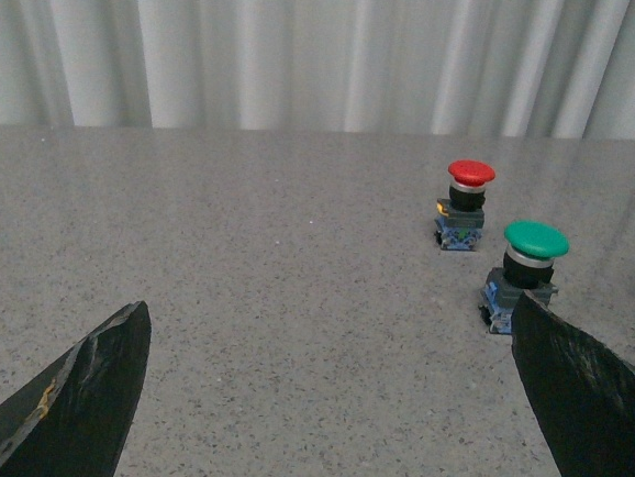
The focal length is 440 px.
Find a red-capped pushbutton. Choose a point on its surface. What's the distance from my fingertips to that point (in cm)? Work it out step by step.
Where the fingertips would meet: pixel (321, 312), depth ≈ 10.2 cm
Red-capped pushbutton: pixel (472, 174), depth ≈ 36.5 cm
Ahead = object depth − fingertip depth = 36.5 − 10.2 = 26.3 cm
Right of the fingertips ≈ 15.0 cm
Down from the fingertips ≈ -5.9 cm
Total distance = √(ahead² + right² + down²) = √(26.3² + 15.0² + (-5.9)²) = 30.8 cm
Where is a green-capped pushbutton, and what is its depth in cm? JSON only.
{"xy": [541, 241], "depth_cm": 27.6}
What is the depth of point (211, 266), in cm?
37.5
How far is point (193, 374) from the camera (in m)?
0.27
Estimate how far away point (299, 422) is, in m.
0.24
